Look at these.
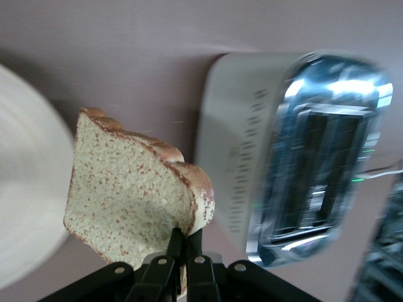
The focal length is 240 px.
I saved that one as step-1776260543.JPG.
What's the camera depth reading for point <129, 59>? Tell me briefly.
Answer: The camera is 31.3 cm from point <129, 59>.
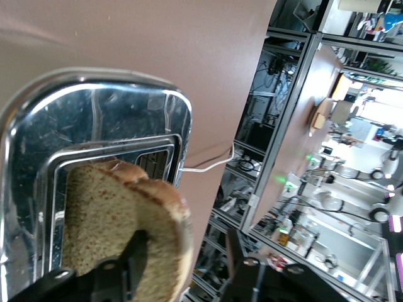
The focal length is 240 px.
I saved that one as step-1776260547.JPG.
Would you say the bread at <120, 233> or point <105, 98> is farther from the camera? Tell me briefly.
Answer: The bread at <120, 233> is the farther one.
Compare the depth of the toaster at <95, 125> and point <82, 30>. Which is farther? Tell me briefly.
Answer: My answer is point <82, 30>.
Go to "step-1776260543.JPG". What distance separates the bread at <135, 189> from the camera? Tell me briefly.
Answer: 15.8 cm.
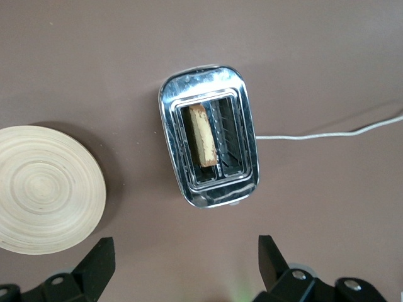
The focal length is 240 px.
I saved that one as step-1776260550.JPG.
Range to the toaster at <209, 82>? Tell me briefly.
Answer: Roughly 40.2 cm from the viewpoint.
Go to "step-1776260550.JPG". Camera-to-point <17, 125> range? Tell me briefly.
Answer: That's 54.2 cm.
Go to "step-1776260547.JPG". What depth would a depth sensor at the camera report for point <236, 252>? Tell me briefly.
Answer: Close to 12.6 cm.
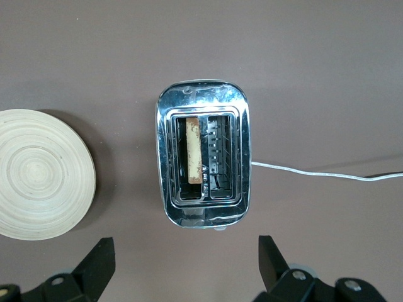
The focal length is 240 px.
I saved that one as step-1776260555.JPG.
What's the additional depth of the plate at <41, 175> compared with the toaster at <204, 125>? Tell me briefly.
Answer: Something like 16.2 cm.
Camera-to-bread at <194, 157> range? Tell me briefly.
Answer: The camera is 39.3 cm from the bread at <194, 157>.
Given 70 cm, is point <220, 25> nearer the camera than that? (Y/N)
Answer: Y
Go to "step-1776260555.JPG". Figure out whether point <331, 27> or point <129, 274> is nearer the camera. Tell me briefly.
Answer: Point <331, 27>, by the look of it.
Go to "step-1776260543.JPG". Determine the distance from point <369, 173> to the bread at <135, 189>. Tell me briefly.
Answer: The distance is about 67.3 cm.
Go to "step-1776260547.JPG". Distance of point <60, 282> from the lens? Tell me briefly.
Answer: 10.0 cm.
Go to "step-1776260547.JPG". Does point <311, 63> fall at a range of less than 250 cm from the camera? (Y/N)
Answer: Y
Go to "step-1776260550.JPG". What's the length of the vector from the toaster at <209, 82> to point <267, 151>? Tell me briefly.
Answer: About 30.6 cm, straight-line.
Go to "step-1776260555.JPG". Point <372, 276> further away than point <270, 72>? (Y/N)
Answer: Y
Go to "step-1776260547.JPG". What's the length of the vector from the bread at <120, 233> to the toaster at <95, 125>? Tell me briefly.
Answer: About 7.3 cm, straight-line.
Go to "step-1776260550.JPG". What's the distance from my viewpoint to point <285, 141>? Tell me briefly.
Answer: That's 64.0 cm.
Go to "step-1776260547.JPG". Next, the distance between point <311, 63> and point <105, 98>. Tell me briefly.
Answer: roughly 122.8 cm
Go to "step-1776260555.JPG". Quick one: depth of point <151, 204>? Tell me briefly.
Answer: It's roughly 60.2 cm from the lens.
